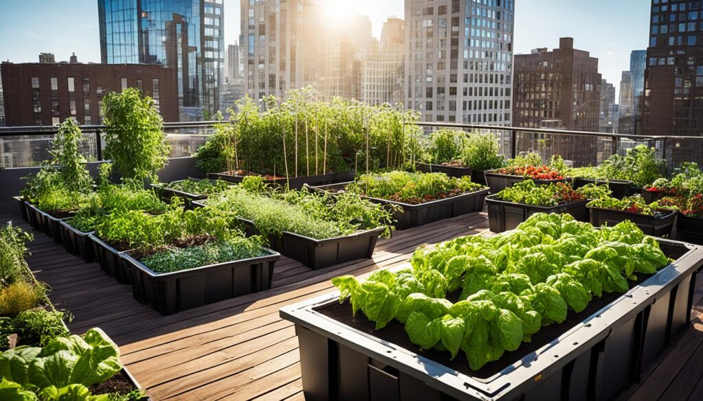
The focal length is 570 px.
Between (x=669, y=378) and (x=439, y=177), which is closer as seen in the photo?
(x=669, y=378)

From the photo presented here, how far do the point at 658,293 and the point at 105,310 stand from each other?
3566mm

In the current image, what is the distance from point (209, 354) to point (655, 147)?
7.07 meters

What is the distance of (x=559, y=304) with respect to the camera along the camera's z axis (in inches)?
102

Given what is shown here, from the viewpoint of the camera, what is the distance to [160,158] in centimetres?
727

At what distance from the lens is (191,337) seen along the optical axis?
3656mm

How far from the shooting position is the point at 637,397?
2918 millimetres

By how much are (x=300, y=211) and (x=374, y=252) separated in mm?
857

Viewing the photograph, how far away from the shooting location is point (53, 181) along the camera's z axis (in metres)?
6.66

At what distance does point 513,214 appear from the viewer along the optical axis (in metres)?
6.40

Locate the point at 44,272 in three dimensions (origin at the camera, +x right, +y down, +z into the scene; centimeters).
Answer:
(-268, 63, 499)

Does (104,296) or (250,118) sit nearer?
(104,296)

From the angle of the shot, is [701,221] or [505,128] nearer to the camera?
[701,221]

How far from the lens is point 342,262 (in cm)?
531

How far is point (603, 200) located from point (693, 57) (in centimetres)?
6711

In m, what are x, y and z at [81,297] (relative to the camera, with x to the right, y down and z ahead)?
(-2.06, 0.74, 4.36)

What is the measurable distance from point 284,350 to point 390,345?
1304mm

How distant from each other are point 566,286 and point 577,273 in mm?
226

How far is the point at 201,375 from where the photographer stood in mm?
3145

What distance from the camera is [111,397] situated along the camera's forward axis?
2.16 meters

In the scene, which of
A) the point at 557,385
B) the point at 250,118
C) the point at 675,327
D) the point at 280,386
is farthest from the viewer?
the point at 250,118

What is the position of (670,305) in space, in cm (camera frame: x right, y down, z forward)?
(194, 64, 347)

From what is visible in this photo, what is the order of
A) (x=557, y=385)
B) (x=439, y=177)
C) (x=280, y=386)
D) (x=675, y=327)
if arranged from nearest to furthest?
(x=557, y=385)
(x=280, y=386)
(x=675, y=327)
(x=439, y=177)
